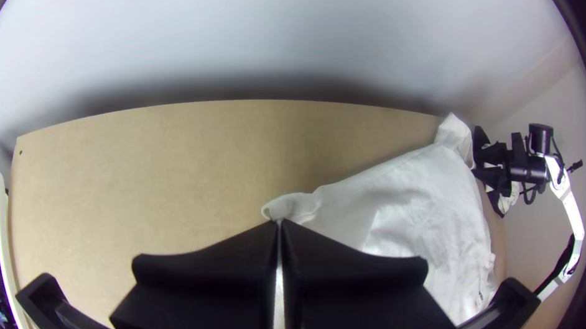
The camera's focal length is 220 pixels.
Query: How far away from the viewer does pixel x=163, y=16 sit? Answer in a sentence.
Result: Pixel x=163, y=16 appears at a camera distance of 18.7 cm.
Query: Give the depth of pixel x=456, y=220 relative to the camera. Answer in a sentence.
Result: In camera coordinates, pixel x=456, y=220 has a depth of 31.9 cm.
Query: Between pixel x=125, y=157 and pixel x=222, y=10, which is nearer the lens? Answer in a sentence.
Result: Comparing how far pixel x=222, y=10 and pixel x=125, y=157 are from the camera, the nearer is pixel x=125, y=157.
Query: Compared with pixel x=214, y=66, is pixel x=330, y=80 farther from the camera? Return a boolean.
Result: true
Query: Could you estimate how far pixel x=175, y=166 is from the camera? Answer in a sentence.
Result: In this image, the depth of pixel x=175, y=166 is roughly 18.3 cm.
